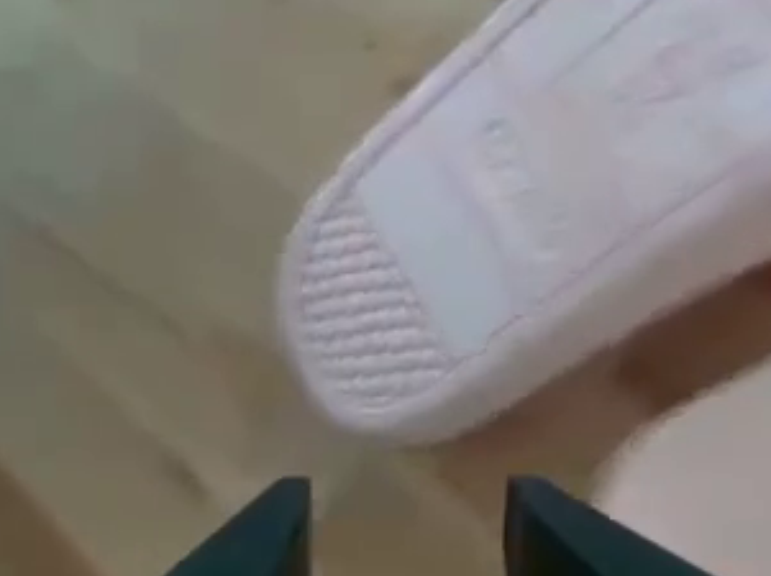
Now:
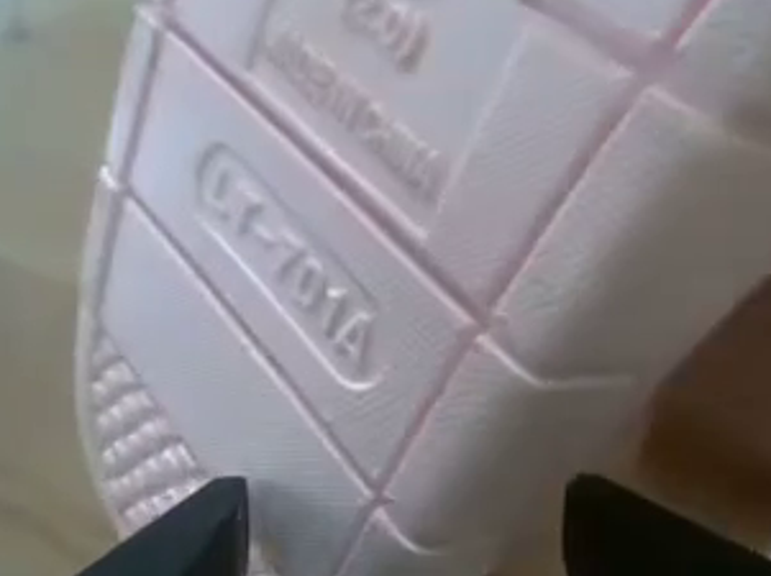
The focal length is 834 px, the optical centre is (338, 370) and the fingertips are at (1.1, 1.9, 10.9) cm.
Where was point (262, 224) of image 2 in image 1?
[509, 170]
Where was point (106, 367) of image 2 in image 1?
[340, 216]
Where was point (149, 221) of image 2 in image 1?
[428, 143]
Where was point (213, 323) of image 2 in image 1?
[460, 207]
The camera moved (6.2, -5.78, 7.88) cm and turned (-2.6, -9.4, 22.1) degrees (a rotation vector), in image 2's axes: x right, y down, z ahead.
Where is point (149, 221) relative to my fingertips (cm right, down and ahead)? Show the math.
Match in image 1: (428, 143)
Lens distortion: small
Without the rotation = (428, 143) rotated by (2.6, 9.4, -22.1) degrees = (465, 52)
Disparity in x = 465 − 149 = 316 px
Pixels from centre = 465 − 338 = 127 px
Depth = (focal length × move right − pixels from centre × move ahead) ÷ disparity = (834 × 6.2 − 127 × 7.88) ÷ 316 = (5170.8 − 1000.76) ÷ 316 = 4170.04 ÷ 316 = 13.2 cm
Right of the camera = (x − centre x) × depth ÷ focal length = (149 − 338) × 13.2 ÷ 834 = -3.0 cm
Down from the camera = (y − centre y) × depth ÷ focal length = (221 − 370) × 13.2 ÷ 834 = -2.4 cm
Offset = (right, down, depth) − fingertips = (-3.0, -2.4, 13.2) − (1.1, 1.9, 10.9) = (-4.1, -4.3, 2.3) cm
Between the fingers? no
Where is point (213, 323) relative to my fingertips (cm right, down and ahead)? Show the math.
Match in image 1: (460, 207)
Lens distortion: small
Without the rotation = (460, 207) rotated by (2.6, 9.4, -22.1) degrees = (521, 100)
Disparity in x = 521 − 213 = 308 px
Pixels from centre = 521 − 338 = 183 px
Depth = (focal length × move right − pixels from centre × move ahead) ÷ disparity = (834 × 6.2 − 183 × 7.88) ÷ 308 = (5170.8 − 1442.04) ÷ 308 = 3728.76 ÷ 308 = 12.1 cm
Right of the camera = (x − centre x) × depth ÷ focal length = (213 − 338) × 12.1 ÷ 834 = -1.8 cm
Down from the camera = (y − centre y) × depth ÷ focal length = (323 − 370) × 12.1 ÷ 834 = -0.7 cm
Offset = (right, down, depth) − fingertips = (-1.8, -0.7, 12.1) − (1.1, 1.9, 10.9) = (-2.9, -2.6, 1.2) cm
Between the fingers? no
